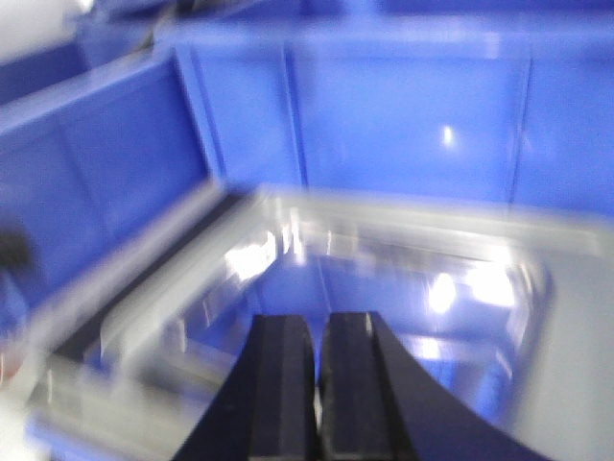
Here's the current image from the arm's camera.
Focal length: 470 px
### What depth does the camera see the tray seen at (566, 318) at? In mm, please. Digits only.
322

### Out of pixel (295, 208) and pixel (462, 167), which is closer in?
pixel (462, 167)

### Give the depth of pixel (142, 205) relative to the camera. In mm, please. Digits only.
499

### does pixel (543, 205) sit closer to the lens than pixel (227, 216) does
Answer yes or no.
yes

### Quick one: pixel (36, 185) or pixel (255, 163), which is farther out from the camera?
pixel (255, 163)

